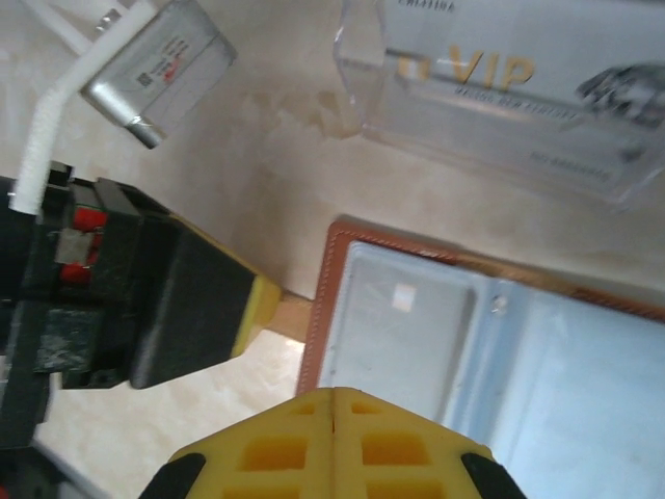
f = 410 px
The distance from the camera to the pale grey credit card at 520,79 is 12.6 centimeters.
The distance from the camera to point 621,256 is 14.4 centimeters.
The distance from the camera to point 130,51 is 11.1 centimeters.
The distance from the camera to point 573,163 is 14.0 centimeters.
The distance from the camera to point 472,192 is 16.4 centimeters.
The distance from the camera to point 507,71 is 12.6 centimeters.
